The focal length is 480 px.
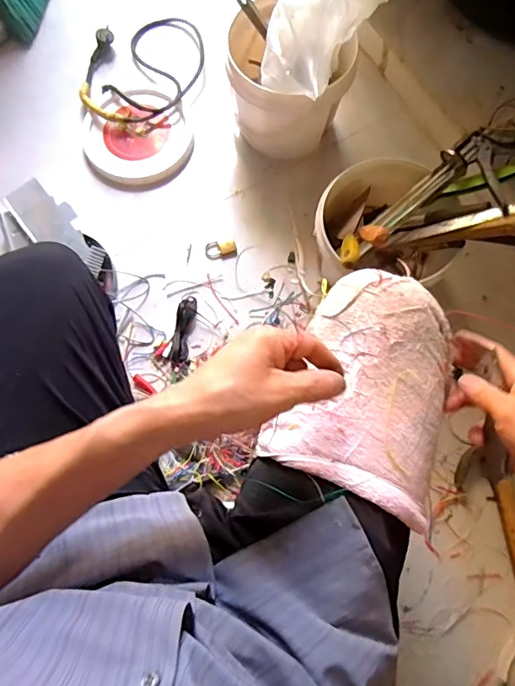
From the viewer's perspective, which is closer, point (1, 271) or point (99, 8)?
point (1, 271)

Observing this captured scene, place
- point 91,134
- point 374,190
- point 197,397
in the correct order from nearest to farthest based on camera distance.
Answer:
point 197,397 → point 374,190 → point 91,134

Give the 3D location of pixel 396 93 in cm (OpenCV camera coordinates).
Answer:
(30.4, -54.6, 101.5)

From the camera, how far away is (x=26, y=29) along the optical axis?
1.032 meters

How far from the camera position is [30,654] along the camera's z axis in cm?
29.5

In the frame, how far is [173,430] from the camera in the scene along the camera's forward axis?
0.353 metres

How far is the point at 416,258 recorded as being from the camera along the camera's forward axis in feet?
2.983

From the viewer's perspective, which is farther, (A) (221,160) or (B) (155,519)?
(A) (221,160)

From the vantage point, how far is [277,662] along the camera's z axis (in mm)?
353

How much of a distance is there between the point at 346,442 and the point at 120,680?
23.9 centimetres

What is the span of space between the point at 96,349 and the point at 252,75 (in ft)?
2.194

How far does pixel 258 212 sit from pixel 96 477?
27.71 inches

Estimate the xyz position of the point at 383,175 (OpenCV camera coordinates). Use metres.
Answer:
(0.224, -0.298, 0.836)

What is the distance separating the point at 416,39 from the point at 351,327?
835 millimetres

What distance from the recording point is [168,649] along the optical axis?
0.295m

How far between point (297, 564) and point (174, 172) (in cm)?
80.0

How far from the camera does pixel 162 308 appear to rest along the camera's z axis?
2.957 ft

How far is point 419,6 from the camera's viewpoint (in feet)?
3.191

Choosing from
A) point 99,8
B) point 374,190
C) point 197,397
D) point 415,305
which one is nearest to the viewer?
point 197,397

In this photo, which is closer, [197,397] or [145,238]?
[197,397]

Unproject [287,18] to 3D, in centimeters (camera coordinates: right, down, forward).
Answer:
(4.6, -49.4, 69.2)

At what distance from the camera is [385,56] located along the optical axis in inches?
37.97

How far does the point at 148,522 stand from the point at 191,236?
61.1cm
